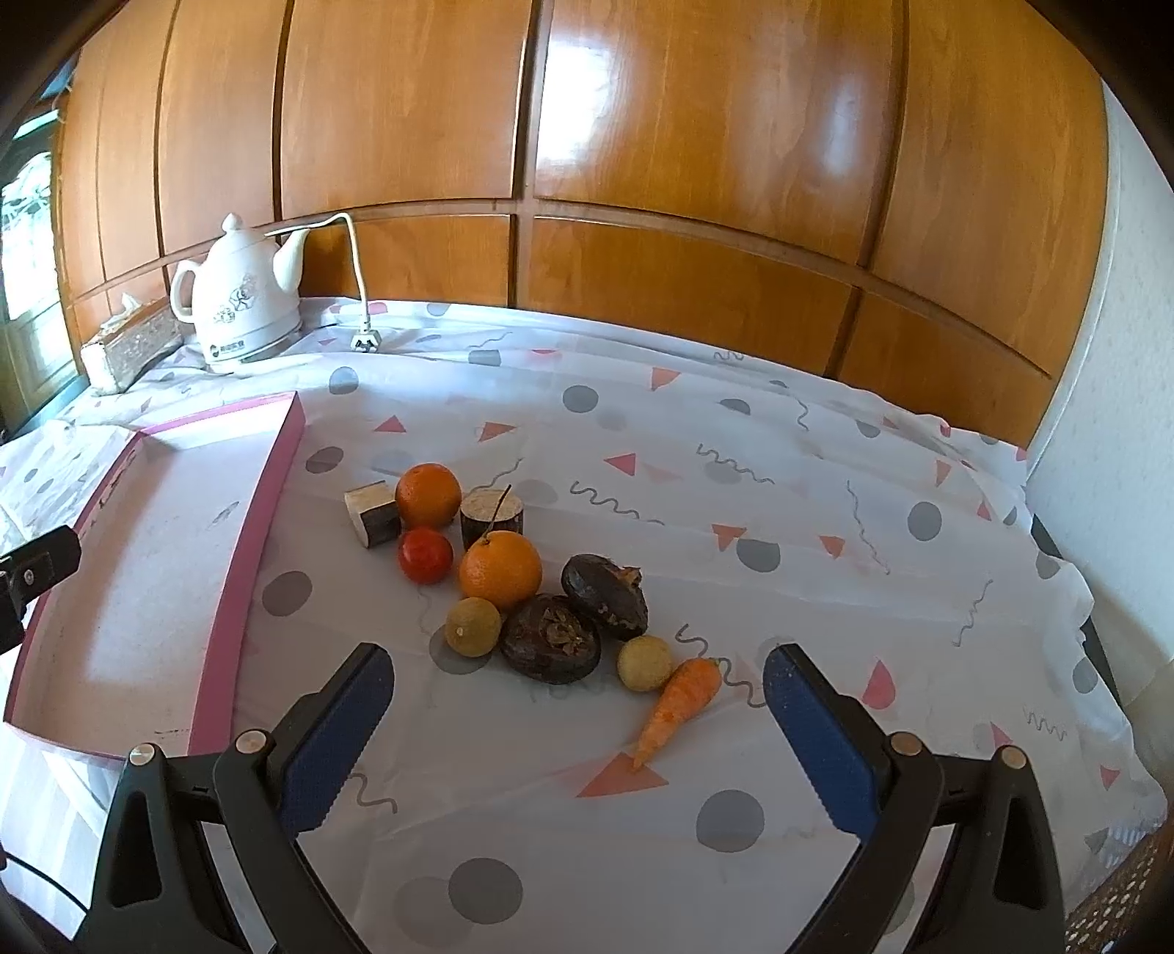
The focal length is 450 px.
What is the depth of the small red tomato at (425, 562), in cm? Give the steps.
Real size ~ 2.9 cm
Edge pixels: (425, 527), (425, 584)
Apparent size = 584 - 527 = 57 px
Distance = focal length * real size / apparent size = 450 * 2.9 / 57 = 22.9 cm
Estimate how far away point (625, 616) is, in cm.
19.3
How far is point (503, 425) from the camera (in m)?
0.35
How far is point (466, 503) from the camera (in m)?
0.24
